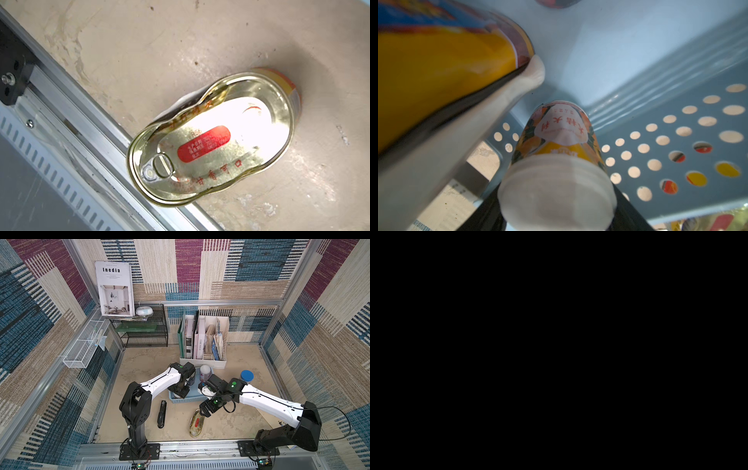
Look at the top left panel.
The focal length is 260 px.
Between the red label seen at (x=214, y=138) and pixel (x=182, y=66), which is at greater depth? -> pixel (x=182, y=66)
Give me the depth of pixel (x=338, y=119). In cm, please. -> about 17.8cm
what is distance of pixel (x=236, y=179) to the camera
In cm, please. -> about 18.5cm
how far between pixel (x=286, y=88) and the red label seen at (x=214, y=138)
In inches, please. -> about 2.4in
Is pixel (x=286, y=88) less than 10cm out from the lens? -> no
